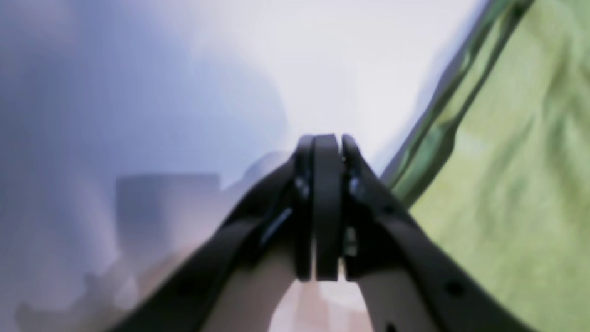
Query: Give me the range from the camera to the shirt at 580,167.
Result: Its depth is about 13.7 cm.
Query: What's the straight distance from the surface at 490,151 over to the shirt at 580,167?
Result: They're about 3.9 cm apart.
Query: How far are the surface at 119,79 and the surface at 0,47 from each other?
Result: Estimated: 6.9 cm.
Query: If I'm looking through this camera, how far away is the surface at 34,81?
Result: The camera is 18.5 cm from the surface at 34,81.
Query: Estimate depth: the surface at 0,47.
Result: Maybe 18.9 cm.
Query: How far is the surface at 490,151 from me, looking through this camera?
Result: The camera is 14.4 cm from the surface at 490,151.
